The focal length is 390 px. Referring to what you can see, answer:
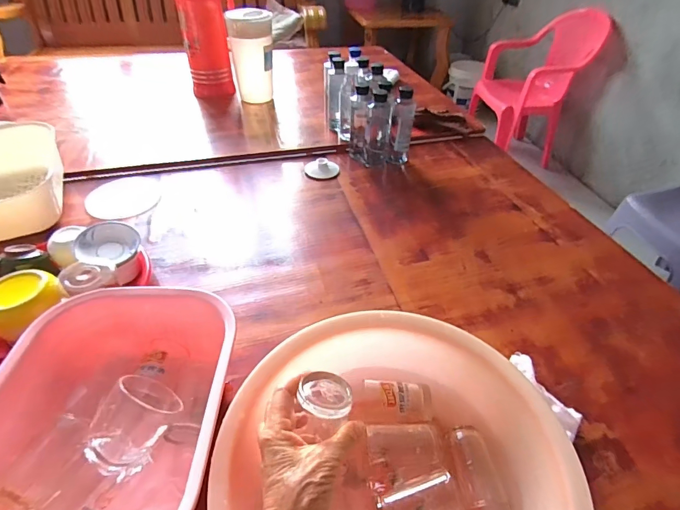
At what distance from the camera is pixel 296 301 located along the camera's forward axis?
64.0 cm

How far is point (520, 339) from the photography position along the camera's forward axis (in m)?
0.59

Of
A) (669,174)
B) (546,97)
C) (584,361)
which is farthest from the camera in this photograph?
(546,97)

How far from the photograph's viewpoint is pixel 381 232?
2.485ft

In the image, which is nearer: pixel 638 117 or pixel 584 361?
pixel 584 361

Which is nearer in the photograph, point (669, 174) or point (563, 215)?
point (563, 215)

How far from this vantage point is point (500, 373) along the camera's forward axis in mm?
429

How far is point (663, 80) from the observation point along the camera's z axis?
4.896 ft

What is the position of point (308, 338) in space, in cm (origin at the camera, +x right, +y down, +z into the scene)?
(-3.6, 9.7, 45.4)

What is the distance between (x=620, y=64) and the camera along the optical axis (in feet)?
4.89

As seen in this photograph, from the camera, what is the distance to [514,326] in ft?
1.99

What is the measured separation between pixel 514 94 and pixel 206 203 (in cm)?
149.2

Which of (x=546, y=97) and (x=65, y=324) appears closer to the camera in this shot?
(x=65, y=324)

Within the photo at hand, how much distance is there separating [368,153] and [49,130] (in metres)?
0.69

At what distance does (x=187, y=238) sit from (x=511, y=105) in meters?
1.54

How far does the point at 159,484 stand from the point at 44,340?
0.21 meters

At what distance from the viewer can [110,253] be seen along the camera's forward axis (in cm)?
63.6

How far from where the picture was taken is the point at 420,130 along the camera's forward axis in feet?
3.51

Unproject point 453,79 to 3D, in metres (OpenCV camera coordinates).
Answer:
(0.657, -1.018, 2.285)

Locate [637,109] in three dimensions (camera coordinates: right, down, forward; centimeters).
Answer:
(108.8, -53.2, 143.8)

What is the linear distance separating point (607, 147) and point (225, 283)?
1657 millimetres

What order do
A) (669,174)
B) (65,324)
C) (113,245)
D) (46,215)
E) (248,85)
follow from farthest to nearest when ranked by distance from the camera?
(669,174) > (248,85) > (46,215) > (113,245) > (65,324)

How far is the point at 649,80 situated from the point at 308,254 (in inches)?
64.56
